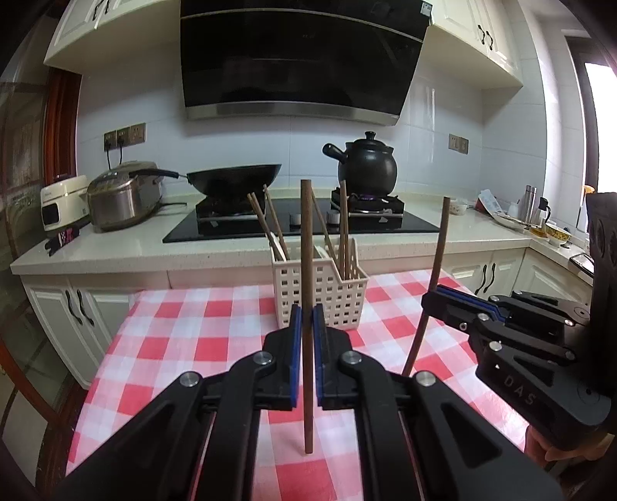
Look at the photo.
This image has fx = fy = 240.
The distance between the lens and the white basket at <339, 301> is 36.8 centimeters.
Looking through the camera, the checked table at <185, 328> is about 38.5 centimeters away.
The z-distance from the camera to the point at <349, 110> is 84.9 centimeters.
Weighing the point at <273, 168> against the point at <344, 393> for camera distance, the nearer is the point at <344, 393>.
